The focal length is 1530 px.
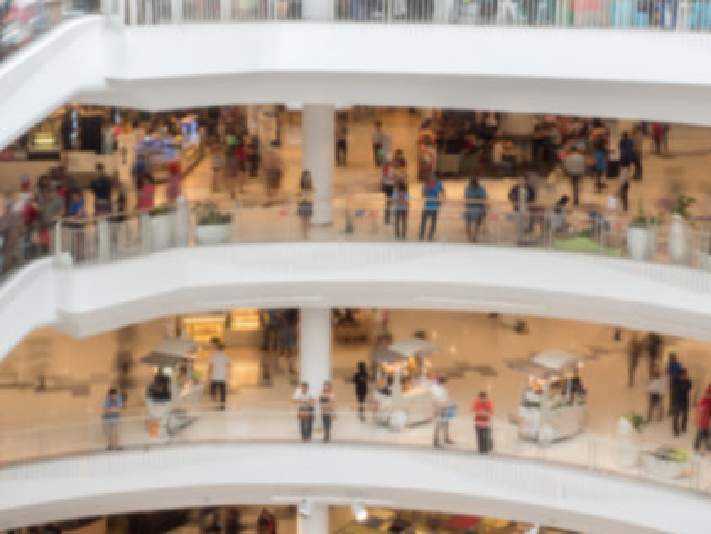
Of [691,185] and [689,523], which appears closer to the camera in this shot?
[689,523]

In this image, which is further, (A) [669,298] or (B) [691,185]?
(B) [691,185]

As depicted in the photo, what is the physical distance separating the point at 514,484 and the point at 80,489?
6.83m

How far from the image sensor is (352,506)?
2659 cm

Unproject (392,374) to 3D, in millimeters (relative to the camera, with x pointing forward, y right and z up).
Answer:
(26855, 654, -1888)

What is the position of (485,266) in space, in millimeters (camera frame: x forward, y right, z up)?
(24176, 2051, 10)

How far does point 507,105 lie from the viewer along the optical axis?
921 inches

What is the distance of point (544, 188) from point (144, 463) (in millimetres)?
9739

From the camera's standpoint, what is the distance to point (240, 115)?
35.6 m

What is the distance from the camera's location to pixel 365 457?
2471 cm

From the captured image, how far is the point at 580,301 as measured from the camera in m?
23.9

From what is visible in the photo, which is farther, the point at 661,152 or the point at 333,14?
the point at 661,152

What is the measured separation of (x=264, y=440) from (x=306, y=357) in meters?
1.98

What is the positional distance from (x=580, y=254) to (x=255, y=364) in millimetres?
7287

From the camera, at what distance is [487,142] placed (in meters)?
33.4

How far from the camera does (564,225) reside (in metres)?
24.3

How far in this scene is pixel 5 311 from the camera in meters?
21.4

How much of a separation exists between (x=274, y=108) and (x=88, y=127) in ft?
17.4

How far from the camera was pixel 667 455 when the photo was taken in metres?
23.0

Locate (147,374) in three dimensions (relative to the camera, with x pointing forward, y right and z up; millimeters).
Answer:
(27938, -3809, -1968)

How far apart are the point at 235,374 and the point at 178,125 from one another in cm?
896
